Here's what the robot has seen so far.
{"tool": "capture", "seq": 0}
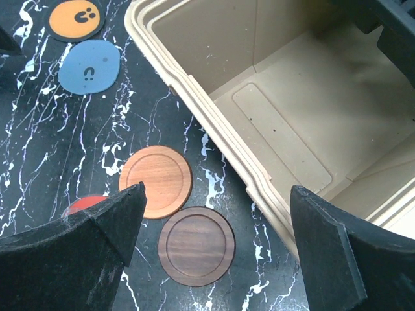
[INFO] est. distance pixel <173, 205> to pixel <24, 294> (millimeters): 273
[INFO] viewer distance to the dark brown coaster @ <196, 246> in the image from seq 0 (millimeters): 324
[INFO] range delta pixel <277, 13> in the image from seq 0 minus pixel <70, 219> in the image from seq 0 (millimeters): 199
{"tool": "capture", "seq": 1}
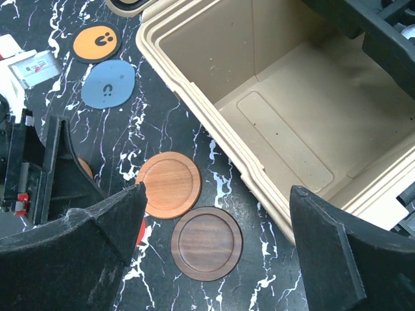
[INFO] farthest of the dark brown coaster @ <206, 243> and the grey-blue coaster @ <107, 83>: grey-blue coaster
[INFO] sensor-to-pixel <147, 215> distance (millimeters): 375
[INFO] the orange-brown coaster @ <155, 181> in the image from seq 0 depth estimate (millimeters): 348
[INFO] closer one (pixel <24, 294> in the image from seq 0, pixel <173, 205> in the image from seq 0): pixel <24, 294> in the image from seq 0
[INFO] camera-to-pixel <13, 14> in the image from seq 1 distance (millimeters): 526
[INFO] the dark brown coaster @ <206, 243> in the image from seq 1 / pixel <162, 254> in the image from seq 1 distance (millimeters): 58
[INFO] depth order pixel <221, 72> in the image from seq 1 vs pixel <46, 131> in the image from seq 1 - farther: pixel <46, 131> in the image from seq 1
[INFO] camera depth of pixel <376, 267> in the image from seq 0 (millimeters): 60
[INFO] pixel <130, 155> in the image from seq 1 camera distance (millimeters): 406
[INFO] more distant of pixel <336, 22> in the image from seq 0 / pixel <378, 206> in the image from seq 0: pixel <336, 22> in the image from seq 0
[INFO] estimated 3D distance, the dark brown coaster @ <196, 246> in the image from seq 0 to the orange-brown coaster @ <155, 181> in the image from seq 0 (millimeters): 91
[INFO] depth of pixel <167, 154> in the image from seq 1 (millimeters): 389
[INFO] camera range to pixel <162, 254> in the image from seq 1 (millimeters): 357
